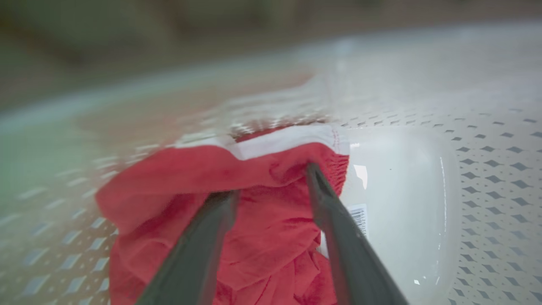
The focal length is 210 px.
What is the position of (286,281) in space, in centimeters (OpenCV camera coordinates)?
(1.1, 8.9, 15.1)

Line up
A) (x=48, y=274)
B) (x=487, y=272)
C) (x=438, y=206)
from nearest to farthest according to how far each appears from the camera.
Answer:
(x=48, y=274) < (x=487, y=272) < (x=438, y=206)

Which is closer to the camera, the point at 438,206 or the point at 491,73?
the point at 491,73

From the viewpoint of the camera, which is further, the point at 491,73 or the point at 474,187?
the point at 474,187

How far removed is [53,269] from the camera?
9.7cm

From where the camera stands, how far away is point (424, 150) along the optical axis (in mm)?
173

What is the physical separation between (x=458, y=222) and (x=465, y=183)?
1.37 inches

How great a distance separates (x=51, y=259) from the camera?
0.097 meters

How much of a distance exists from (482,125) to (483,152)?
0.021 metres

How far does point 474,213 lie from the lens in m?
0.153

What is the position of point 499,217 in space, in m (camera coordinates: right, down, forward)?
(0.161, 0.039, 0.136)

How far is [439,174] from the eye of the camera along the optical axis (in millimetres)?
174

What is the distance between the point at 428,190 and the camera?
181 millimetres

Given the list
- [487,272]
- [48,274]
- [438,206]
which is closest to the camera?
[48,274]

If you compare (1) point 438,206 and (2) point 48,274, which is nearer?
(2) point 48,274

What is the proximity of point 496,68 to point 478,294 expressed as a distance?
16.3 centimetres

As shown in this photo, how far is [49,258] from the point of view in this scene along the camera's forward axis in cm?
9.7

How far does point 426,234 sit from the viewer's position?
0.186m

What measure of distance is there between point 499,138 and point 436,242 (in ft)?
0.347

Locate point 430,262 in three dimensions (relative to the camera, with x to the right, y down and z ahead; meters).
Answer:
(0.146, 0.093, 0.183)

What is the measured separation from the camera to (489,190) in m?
0.141

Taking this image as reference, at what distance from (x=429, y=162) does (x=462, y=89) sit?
0.070m

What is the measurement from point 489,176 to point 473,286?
3.56 inches
